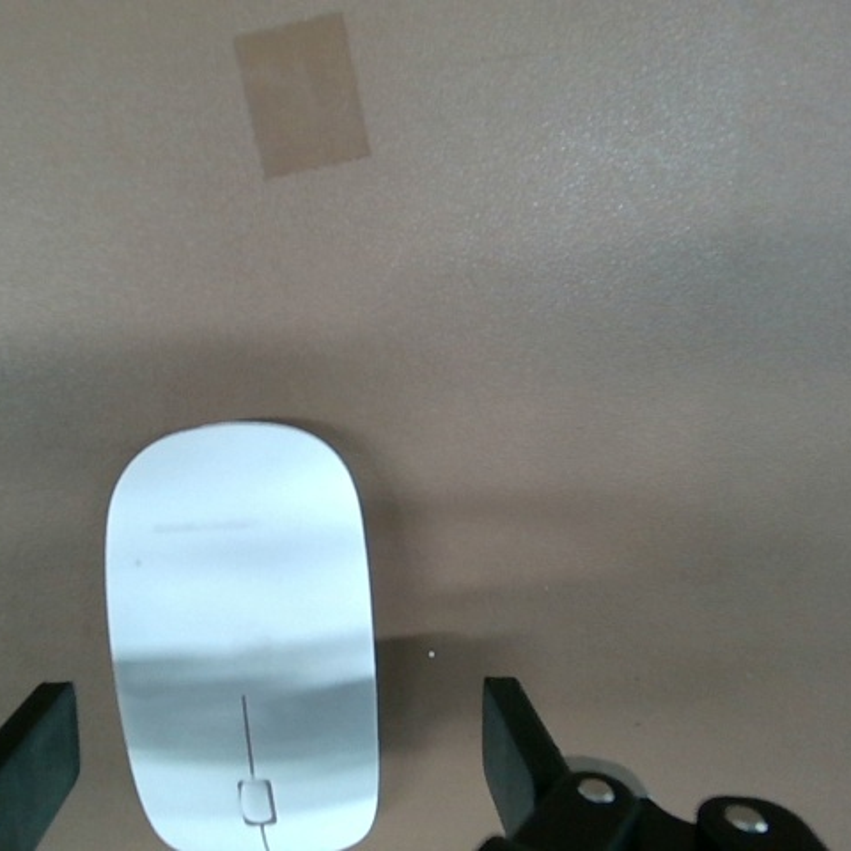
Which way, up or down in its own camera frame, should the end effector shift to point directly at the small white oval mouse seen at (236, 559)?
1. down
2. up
2
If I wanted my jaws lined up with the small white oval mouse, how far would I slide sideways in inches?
Left 0.4 inches
